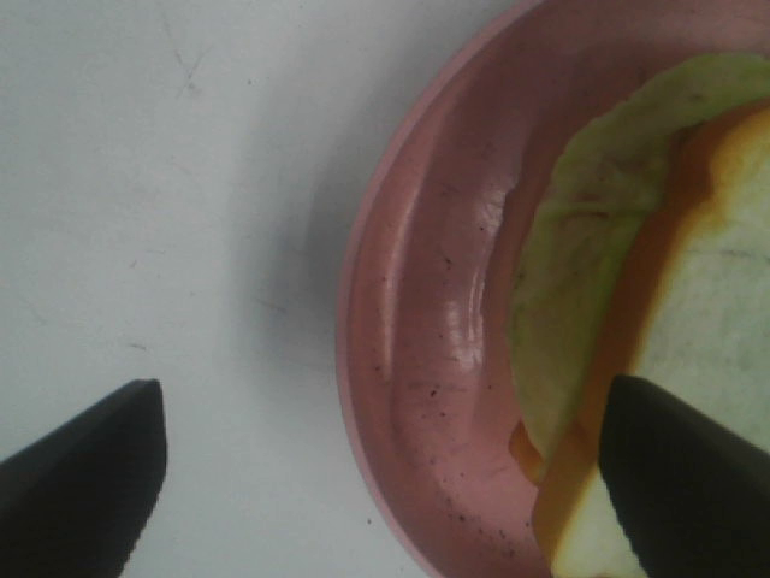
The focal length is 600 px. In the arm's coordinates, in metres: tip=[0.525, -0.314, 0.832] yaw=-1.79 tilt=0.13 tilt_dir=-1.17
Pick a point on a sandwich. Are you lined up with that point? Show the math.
Sandwich: at (723, 302)
Spot straight below the gripper: (358, 306)
Error right in the picture ≈ 0.084 m
Error up in the picture ≈ 0.016 m
Picture right, in the arm's axes = (cos(yaw), sin(yaw)) = (cos(-1.79), sin(-1.79)) = (-0.217, -0.976)
Picture up, in the arm's axes = (-sin(yaw), cos(yaw)) = (0.976, -0.217)
Move = error right × picture right + error up × picture up = 0.084 × (-0.217, -0.976) + 0.016 × (0.976, -0.217) = (-0.003, -0.085) m
Target = tip + move = (0.525, -0.314) + (-0.003, -0.085) = (0.522, -0.399) m
Distance to move = √((-0.003)² + (-0.085)²) = 0.085 m
Lined up (within 0.02 m)? 0.085 ≥ 0.02, so no
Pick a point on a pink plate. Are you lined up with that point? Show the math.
Pink plate: at (422, 360)
Spot straight below the gripper: (358, 306)
Error right in the picture ≈ 0.022 m
Error up in the picture ≈ -0.020 m
Picture right, in the arm's axes = (cos(yaw), sin(yaw)) = (cos(-1.79), sin(-1.79)) = (-0.217, -0.976)
Picture up, in the arm's axes = (-sin(yaw), cos(yaw)) = (0.976, -0.217)
Move = error right × picture right + error up × picture up = 0.022 × (-0.217, -0.976) + (-0.020) × (0.976, -0.217) = (-0.024, -0.017) m
Target = tip + move = (0.525, -0.314) + (-0.024, -0.017) = (0.501, -0.331) m
Distance to move = √((-0.024)² + (-0.017)²) = 0.029 m
Lined up (within 0.02 m)? 0.029 ≥ 0.02, so no
